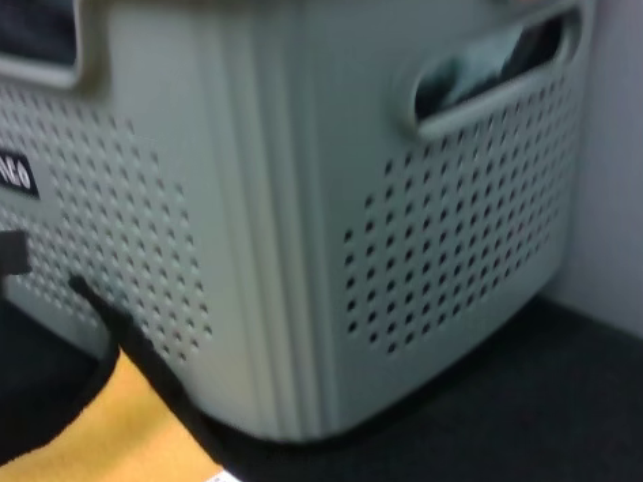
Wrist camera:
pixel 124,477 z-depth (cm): 33.2
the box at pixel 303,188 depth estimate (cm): 28.4
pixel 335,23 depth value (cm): 26.1
